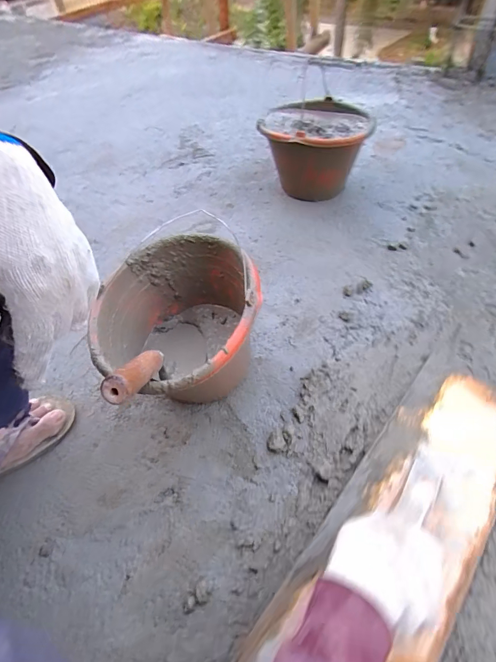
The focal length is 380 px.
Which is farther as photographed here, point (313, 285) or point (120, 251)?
point (120, 251)

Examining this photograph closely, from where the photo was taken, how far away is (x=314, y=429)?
0.55 m

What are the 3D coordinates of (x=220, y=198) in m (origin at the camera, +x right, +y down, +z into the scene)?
(-0.071, -0.338, 0.951)

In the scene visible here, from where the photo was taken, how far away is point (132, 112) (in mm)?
1370

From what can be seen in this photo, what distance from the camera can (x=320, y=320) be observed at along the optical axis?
2.191ft

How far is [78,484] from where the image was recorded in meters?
0.53

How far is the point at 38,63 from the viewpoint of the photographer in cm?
182.9

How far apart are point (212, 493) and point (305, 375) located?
0.720ft

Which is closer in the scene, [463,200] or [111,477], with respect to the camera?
[111,477]

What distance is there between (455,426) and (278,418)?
24.3 centimetres

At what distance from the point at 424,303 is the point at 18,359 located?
63.1 centimetres

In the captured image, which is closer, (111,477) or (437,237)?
(111,477)

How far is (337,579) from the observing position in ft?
1.10

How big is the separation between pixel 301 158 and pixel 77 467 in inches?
28.41

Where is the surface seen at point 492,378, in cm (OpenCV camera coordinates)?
(36.8, 7.1, 56.5)

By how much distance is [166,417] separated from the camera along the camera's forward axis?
0.58m

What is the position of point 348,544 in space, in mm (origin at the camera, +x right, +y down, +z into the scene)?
(98, 207, 374)

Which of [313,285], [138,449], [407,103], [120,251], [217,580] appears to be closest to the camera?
[217,580]

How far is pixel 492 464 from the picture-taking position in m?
0.48

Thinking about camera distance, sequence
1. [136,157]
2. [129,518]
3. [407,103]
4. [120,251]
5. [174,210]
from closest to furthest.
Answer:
[129,518], [120,251], [174,210], [136,157], [407,103]

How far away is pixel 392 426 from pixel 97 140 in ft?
4.03

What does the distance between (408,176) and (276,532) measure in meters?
0.86

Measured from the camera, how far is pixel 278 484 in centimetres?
50.5
